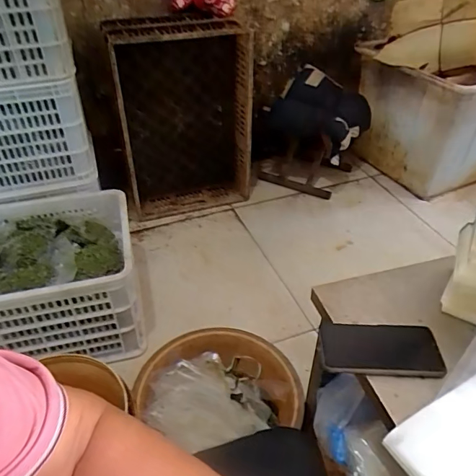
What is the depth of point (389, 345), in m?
0.573
